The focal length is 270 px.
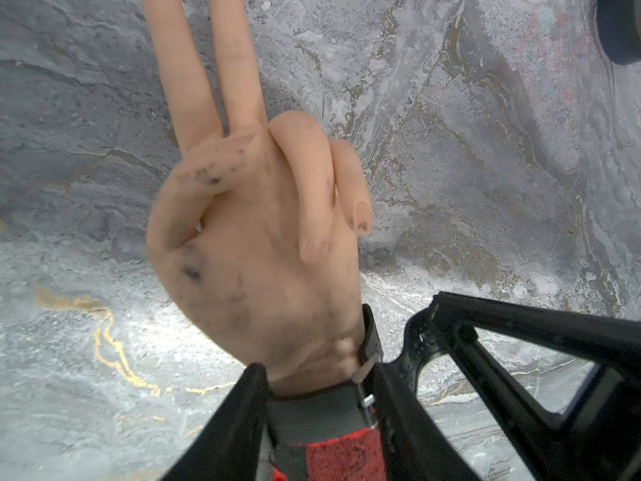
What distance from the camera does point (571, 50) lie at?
0.683 ft

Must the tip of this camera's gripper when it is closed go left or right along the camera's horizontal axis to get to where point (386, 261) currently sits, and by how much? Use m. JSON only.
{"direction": "right", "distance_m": 0.044}

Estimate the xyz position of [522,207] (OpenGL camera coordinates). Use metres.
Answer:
(0.161, 0.025, -0.213)

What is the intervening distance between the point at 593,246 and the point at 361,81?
0.262m

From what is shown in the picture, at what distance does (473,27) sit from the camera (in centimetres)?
17.6

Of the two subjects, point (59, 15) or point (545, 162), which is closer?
point (59, 15)

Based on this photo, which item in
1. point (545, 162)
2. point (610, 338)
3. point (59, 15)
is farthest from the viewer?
point (545, 162)

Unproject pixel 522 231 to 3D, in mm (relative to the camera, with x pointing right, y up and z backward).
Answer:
(163, 8, -216)

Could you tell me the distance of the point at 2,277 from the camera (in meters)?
0.119

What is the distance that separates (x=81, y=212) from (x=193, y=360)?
88 mm

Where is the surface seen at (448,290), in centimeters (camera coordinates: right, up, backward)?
(9.4, -3.4, -20.0)

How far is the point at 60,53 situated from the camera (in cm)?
11.4

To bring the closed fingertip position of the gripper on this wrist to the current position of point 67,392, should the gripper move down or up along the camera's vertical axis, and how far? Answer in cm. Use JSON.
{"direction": "down", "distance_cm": 2.3}

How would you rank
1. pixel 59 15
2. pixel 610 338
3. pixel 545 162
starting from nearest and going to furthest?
pixel 610 338 < pixel 59 15 < pixel 545 162

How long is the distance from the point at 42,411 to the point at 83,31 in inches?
6.57

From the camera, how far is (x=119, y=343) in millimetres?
138

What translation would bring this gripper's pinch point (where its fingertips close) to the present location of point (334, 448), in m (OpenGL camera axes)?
(0.006, -0.038, -0.023)

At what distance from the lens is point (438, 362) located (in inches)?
8.16

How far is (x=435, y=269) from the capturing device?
194 millimetres

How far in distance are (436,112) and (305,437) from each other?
0.623ft

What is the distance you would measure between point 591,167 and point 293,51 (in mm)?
271

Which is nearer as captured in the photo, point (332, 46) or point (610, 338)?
point (610, 338)

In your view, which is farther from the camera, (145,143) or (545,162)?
(545,162)

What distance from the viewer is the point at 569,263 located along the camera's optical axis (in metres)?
0.241

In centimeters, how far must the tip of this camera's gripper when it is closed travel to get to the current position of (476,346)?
8.3

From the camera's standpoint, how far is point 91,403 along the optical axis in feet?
0.454
